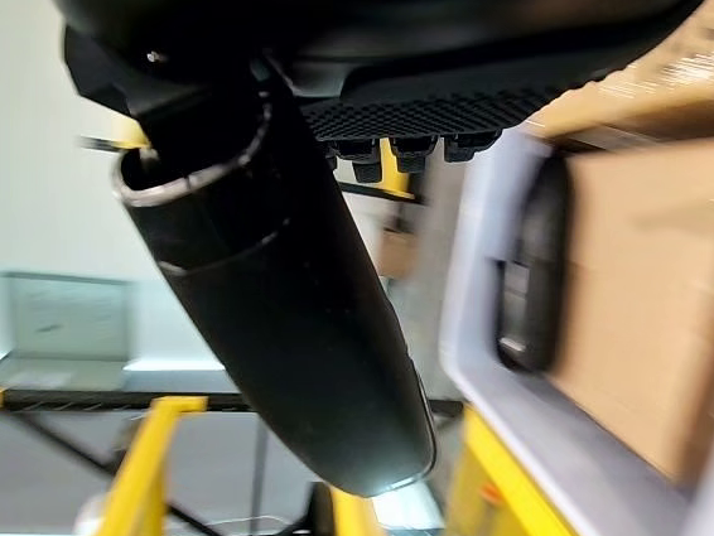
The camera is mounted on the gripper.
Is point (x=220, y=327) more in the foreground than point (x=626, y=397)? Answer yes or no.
Yes.
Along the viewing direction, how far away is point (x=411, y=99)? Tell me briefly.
Roughly 6.2 centimeters from the viewpoint.
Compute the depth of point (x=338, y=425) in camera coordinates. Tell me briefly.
Looks like 7.0 centimeters.
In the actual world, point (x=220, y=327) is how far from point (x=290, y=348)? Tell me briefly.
Straight line: 1.1 centimeters.
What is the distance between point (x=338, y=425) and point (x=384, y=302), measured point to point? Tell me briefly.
2.4 centimeters or so.
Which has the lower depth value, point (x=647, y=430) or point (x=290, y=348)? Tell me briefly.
It looks like point (x=290, y=348) is nearer.
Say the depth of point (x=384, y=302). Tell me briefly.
About 6.8 centimeters.
